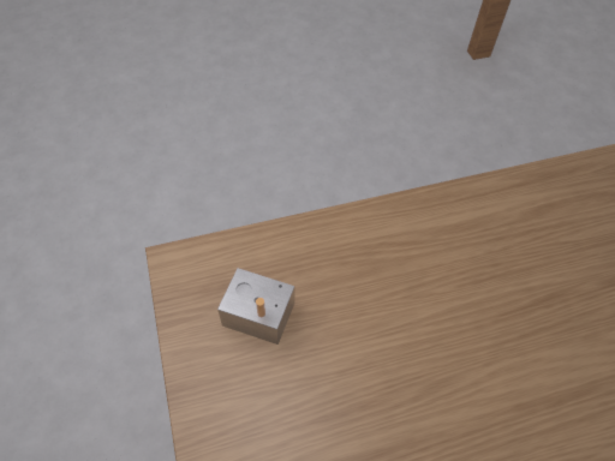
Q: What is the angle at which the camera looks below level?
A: 56 deg.
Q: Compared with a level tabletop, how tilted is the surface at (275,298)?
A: 0 deg.
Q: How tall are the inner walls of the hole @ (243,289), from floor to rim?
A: 0.5 cm.
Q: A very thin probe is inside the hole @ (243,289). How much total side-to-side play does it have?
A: 2.5 cm.
